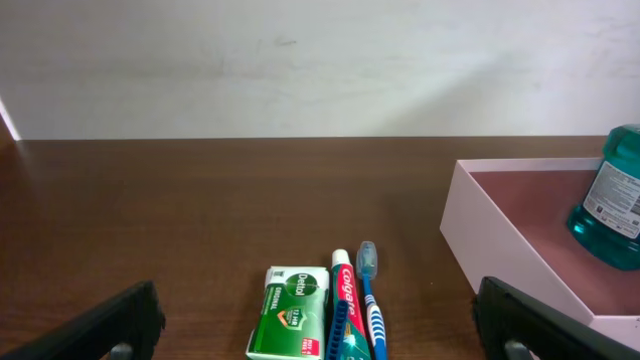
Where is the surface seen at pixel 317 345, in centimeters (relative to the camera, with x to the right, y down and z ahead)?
(-0.2, 11.8, 23.1)

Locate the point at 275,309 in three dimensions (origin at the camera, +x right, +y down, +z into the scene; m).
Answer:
(-0.035, 0.100, 0.252)

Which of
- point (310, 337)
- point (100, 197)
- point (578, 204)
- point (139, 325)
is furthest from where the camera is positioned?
point (100, 197)

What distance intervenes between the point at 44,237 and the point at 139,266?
0.14m

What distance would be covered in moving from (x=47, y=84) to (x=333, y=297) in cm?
60.6

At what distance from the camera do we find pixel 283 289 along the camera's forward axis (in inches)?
10.64

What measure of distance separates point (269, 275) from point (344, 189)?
204 millimetres

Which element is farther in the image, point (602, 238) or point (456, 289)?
point (602, 238)

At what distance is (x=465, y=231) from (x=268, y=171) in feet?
0.98

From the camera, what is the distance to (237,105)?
1.906 ft

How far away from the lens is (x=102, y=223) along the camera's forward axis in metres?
0.39

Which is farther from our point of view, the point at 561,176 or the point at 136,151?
the point at 136,151

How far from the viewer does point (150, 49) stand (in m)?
0.53

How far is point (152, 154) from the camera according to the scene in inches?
21.70

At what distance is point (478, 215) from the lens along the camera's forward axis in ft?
0.97

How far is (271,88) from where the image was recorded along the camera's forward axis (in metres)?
0.57

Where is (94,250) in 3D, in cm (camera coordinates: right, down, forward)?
(-24.5, 7.7, 35.2)

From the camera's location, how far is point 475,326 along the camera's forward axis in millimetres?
276

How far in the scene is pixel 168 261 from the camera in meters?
0.34

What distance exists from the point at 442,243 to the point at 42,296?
401 mm

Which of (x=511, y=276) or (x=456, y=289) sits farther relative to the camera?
(x=456, y=289)

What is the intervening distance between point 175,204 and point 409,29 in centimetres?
44.6

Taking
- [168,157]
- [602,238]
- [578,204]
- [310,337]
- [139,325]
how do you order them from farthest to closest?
[168,157], [578,204], [602,238], [310,337], [139,325]
